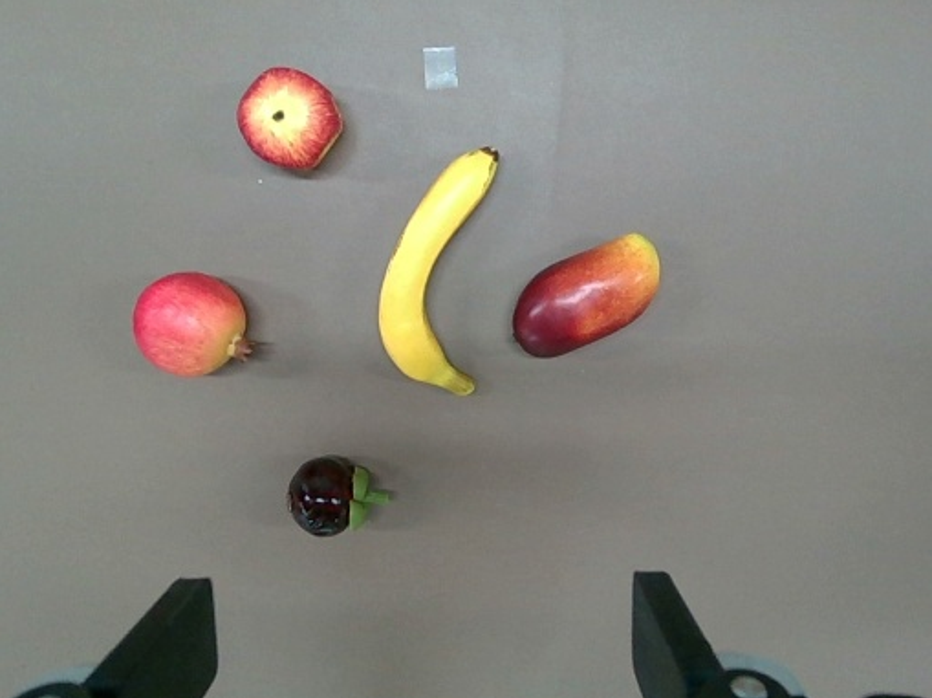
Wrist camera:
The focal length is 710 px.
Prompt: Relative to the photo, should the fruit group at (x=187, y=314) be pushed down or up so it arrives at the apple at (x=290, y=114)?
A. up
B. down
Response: A

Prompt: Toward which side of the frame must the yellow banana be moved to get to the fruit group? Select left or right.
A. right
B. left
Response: B

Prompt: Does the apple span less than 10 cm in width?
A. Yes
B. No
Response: A

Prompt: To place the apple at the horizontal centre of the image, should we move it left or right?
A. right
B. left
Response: A

